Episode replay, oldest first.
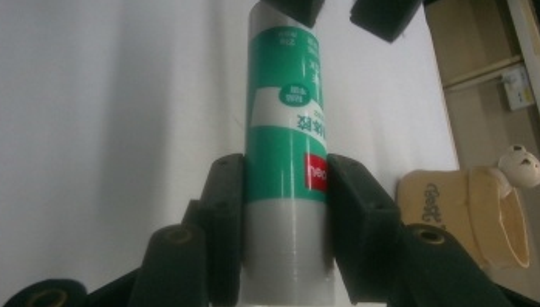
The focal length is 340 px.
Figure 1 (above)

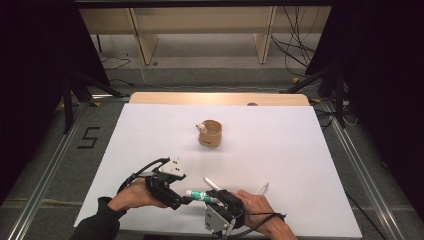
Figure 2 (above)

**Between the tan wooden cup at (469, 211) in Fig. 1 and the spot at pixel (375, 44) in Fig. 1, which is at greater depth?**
the spot at pixel (375, 44) in Fig. 1

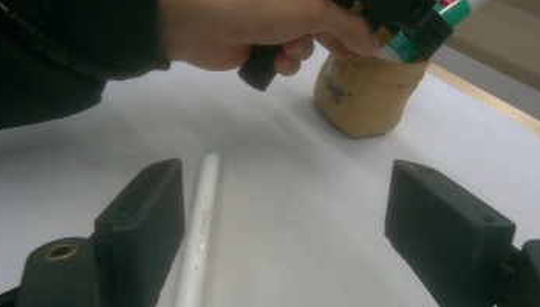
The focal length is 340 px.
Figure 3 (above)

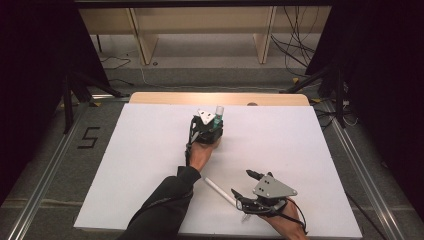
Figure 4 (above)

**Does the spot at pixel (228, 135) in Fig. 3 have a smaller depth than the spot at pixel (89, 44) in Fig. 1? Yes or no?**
no

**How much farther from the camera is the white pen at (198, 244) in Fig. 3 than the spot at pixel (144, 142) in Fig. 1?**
4.5 cm

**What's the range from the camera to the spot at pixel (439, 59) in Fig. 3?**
227.2 cm

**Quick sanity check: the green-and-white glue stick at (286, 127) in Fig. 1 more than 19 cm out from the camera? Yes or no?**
no

